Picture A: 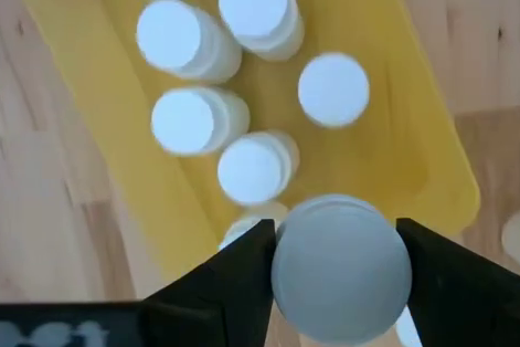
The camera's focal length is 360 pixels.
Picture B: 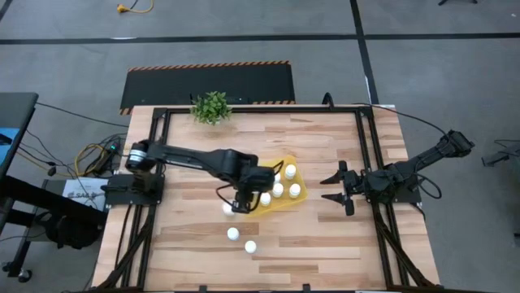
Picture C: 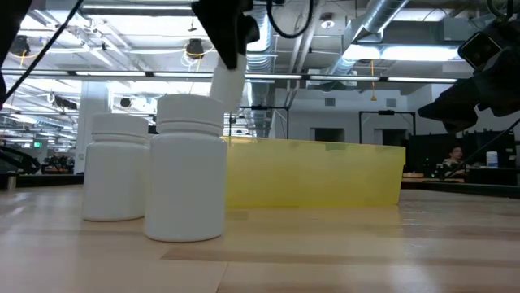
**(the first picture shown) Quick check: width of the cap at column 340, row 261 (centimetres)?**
Somewhere near 3.5 cm.

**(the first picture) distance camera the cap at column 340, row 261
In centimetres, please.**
That's 8.8 cm.

